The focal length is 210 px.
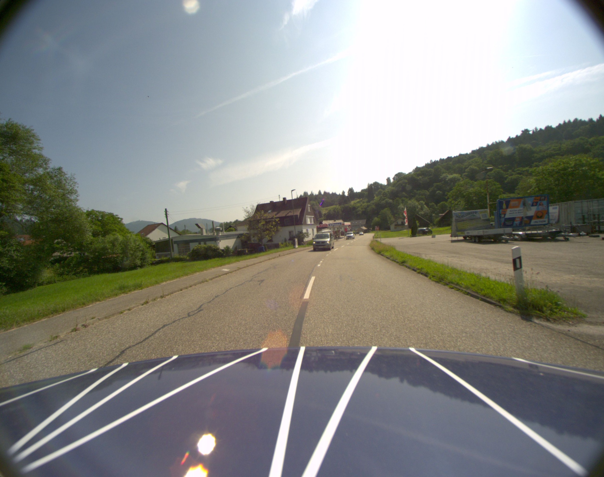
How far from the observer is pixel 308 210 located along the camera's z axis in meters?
46.5

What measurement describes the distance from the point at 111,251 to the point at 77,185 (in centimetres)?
993

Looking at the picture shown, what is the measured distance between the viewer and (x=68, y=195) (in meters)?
25.6

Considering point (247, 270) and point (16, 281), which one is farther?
point (16, 281)

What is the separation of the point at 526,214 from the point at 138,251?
50.4 metres

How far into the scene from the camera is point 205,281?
8.65 m

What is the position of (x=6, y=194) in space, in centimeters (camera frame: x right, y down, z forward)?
(-2078, -323, 1485)

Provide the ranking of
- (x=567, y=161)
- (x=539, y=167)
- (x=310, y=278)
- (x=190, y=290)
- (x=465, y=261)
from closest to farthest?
(x=190, y=290) < (x=310, y=278) < (x=465, y=261) < (x=567, y=161) < (x=539, y=167)

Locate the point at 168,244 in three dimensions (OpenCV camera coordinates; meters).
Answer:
(-30.57, 0.79, 48.12)

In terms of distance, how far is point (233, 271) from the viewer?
35.8ft

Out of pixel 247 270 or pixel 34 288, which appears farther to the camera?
pixel 34 288

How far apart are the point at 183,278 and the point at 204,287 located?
79.1 inches

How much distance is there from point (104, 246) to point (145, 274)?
18412mm

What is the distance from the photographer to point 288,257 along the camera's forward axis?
17.9 meters

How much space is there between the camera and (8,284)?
20832mm

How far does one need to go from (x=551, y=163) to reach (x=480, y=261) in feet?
185

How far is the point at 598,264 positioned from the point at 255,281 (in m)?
12.7

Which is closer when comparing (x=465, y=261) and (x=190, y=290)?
(x=190, y=290)

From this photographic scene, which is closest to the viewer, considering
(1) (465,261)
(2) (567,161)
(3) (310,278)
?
(3) (310,278)

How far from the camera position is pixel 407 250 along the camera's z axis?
1838 cm

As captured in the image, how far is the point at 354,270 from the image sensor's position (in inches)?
391

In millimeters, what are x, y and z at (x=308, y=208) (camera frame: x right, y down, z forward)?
(1167, -7190, 47186)

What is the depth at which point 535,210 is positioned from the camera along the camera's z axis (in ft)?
65.0
